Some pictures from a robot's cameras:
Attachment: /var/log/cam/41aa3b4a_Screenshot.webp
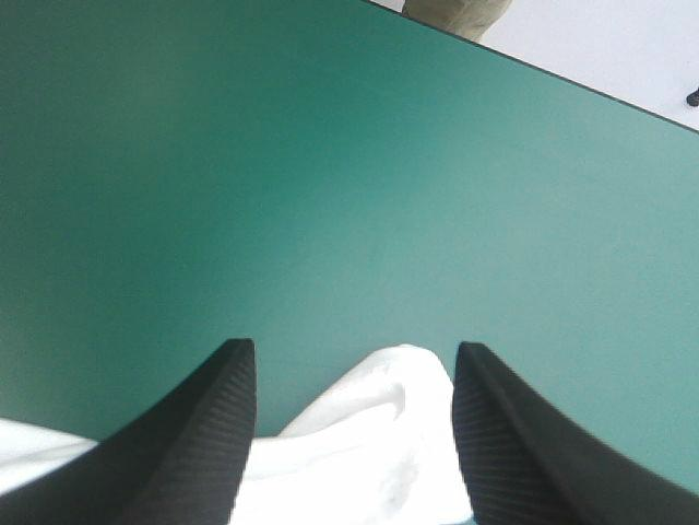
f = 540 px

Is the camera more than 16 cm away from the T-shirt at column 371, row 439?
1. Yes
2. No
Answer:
1
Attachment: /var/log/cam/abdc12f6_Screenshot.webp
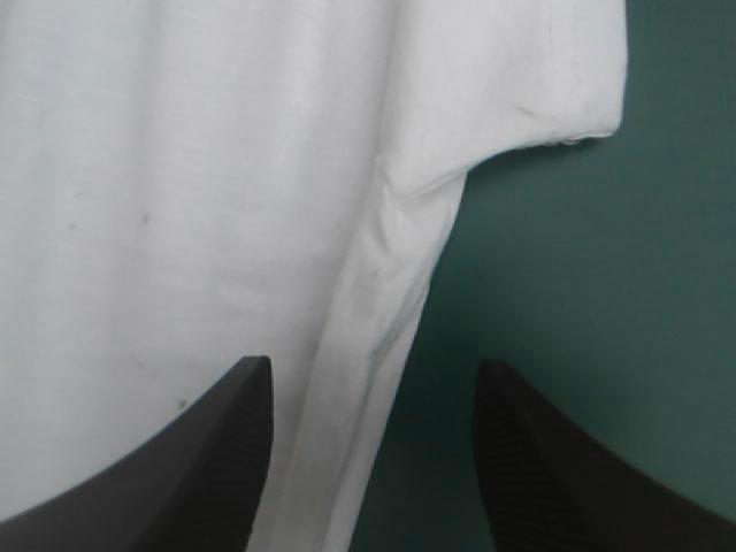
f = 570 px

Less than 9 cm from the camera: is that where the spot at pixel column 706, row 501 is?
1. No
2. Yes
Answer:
1
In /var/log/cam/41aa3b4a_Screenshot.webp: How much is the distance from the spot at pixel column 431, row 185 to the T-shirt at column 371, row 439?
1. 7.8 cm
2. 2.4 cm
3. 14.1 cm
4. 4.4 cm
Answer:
3
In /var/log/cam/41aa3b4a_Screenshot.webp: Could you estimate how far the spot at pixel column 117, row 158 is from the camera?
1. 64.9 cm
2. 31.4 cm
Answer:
2
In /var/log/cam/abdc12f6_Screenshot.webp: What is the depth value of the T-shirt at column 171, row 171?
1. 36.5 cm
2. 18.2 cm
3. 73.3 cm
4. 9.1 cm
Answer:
2
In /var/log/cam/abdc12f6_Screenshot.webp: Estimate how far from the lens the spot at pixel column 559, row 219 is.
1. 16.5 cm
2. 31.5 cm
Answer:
1
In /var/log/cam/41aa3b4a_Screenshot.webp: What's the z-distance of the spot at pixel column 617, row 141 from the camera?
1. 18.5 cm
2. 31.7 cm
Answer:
2
